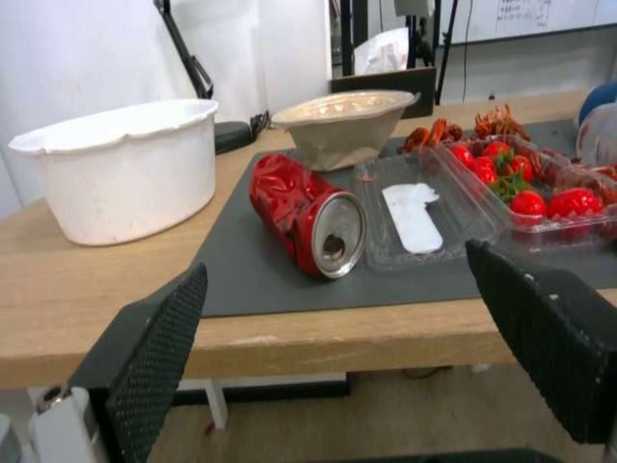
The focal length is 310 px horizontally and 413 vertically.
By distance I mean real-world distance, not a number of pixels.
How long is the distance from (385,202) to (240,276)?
0.166 meters

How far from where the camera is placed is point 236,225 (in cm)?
36.1

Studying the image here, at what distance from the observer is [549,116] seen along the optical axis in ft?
1.934

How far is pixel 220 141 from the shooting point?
2.067 ft

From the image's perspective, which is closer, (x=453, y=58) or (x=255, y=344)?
(x=255, y=344)

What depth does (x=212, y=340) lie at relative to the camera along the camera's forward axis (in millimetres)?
223

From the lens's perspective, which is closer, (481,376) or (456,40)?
(481,376)

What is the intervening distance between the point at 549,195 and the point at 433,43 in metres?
2.015

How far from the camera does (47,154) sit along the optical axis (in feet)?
0.992

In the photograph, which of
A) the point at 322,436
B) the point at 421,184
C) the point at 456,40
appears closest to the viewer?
the point at 421,184

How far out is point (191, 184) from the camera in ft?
1.250

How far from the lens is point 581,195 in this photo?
0.250 meters

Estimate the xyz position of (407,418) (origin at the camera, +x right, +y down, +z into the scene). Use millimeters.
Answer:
(330, 452, 1025)

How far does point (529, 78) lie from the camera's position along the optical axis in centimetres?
261.6

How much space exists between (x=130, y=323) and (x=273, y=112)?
0.722 meters

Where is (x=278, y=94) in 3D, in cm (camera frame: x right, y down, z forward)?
(-6.9, -25.5, 75.7)

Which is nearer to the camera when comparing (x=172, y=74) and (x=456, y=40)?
(x=172, y=74)

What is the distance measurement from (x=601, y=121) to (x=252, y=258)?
380 millimetres

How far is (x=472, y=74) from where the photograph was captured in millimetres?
2621

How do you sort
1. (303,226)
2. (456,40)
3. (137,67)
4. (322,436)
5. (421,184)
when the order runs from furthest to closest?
1. (456,40)
2. (322,436)
3. (137,67)
4. (421,184)
5. (303,226)

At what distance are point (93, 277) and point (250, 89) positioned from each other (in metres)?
0.573

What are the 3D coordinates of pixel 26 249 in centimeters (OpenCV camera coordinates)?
(-34.4, 1.3, 38.1)

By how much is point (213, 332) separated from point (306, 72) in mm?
617
